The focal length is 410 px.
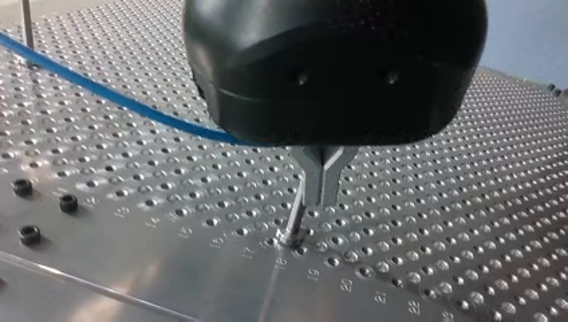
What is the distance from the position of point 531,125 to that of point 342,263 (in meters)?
0.434

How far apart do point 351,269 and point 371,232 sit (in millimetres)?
44

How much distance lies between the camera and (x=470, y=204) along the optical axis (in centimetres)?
34.1

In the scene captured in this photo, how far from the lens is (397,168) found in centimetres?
36.5

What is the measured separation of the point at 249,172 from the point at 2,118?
0.183m

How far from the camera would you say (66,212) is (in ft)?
0.768

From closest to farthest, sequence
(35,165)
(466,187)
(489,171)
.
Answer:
1. (35,165)
2. (466,187)
3. (489,171)

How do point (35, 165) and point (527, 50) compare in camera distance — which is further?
point (527, 50)

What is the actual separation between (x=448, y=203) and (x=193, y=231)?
20.8cm

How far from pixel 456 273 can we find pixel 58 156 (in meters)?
0.274

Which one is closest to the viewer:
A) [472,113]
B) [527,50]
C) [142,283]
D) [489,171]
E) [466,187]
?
[142,283]

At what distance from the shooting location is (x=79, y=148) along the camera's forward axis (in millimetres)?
290

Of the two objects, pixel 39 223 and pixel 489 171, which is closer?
pixel 39 223

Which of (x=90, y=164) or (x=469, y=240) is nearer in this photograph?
(x=90, y=164)

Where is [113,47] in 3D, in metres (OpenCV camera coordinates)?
(-0.193, -0.135, 0.453)

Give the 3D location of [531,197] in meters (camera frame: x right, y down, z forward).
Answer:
(0.223, 0.026, 0.374)

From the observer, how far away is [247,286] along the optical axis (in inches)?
8.61

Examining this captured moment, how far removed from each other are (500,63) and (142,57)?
899 millimetres

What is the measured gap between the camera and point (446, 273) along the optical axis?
263 millimetres

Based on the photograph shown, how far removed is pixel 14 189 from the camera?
237 millimetres

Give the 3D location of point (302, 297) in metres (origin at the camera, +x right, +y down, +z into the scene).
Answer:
(0.008, 0.069, 0.221)

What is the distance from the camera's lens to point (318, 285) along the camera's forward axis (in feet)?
0.756

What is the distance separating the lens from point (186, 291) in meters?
0.207
